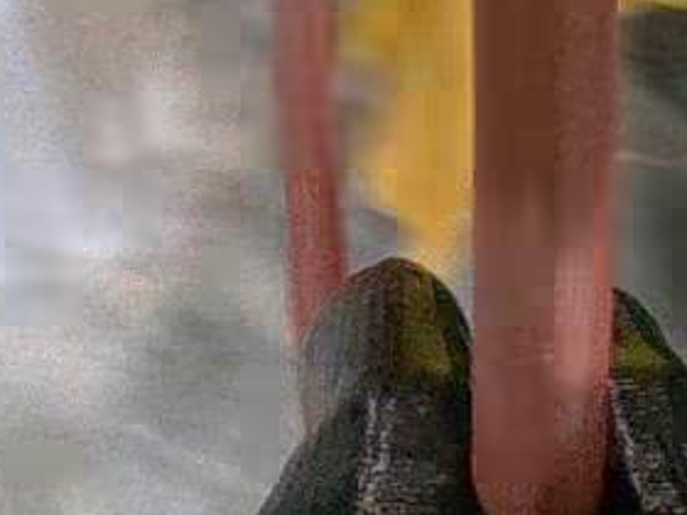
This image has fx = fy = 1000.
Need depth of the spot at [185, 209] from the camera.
about 880 mm
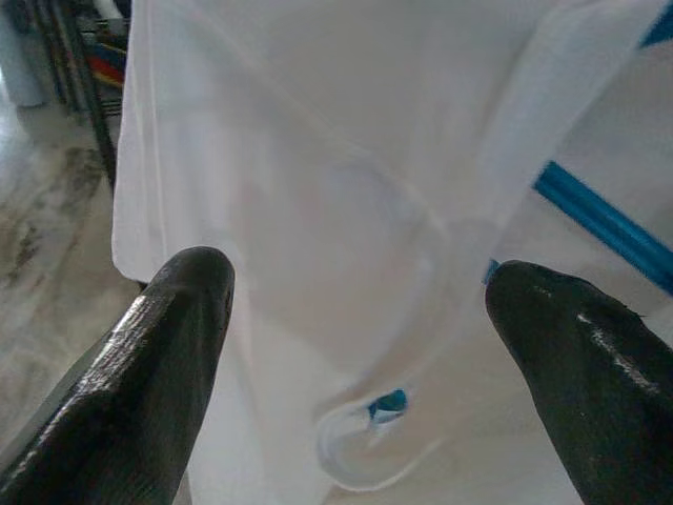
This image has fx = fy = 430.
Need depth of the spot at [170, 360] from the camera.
about 65 mm
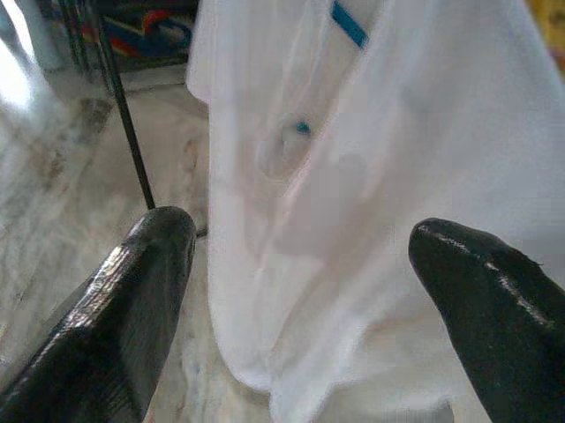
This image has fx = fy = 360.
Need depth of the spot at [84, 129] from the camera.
about 1078 mm
